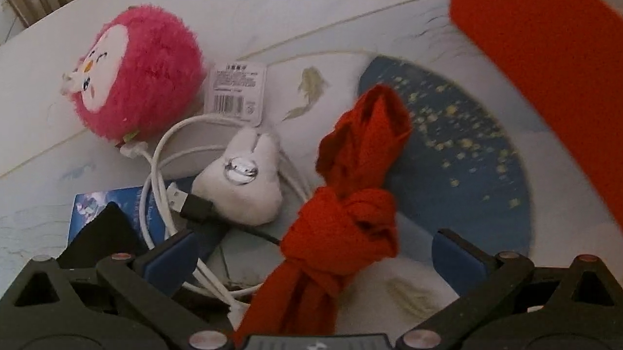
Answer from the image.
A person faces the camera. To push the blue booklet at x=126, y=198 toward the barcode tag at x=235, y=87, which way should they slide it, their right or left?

left

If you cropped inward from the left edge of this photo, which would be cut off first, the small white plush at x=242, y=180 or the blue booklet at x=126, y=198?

the blue booklet

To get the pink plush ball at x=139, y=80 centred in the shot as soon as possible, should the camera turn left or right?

left

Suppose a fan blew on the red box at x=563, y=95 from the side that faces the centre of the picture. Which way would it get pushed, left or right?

right

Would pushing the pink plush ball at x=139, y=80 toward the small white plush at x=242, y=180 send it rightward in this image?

yes

